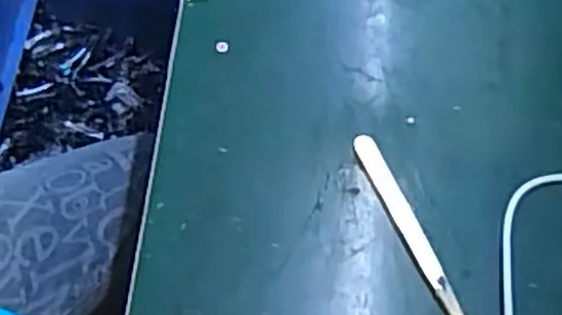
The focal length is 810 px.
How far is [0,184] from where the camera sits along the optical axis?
0.607 meters

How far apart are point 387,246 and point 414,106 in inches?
3.24

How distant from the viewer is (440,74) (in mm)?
452

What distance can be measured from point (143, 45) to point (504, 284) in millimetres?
833

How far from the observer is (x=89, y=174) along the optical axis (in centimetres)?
64.7

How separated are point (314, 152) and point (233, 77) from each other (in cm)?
6.5

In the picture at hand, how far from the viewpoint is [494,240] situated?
0.409 metres

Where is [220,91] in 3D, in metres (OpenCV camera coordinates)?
(-0.033, -0.036, 0.442)

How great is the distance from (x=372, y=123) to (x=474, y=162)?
0.057 meters

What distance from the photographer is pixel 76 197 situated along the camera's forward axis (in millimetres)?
627

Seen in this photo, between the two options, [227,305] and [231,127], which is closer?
[227,305]

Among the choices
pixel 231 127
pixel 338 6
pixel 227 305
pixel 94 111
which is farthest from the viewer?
pixel 94 111

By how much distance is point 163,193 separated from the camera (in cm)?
41.0

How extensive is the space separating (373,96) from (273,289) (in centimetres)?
12.4

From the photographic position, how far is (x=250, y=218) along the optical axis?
406mm

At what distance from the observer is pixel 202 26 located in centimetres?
46.3

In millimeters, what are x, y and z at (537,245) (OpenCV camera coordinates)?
(128, 44, 409)

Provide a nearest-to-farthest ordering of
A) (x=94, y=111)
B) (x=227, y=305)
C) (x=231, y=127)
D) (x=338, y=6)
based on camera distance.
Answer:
1. (x=227, y=305)
2. (x=231, y=127)
3. (x=338, y=6)
4. (x=94, y=111)

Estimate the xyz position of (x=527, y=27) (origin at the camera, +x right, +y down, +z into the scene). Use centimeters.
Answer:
(14.1, -7.5, 47.3)

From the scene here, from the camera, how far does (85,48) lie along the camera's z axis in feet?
3.598

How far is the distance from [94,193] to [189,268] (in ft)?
0.874

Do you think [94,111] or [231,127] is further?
[94,111]

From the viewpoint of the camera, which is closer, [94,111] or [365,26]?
[365,26]
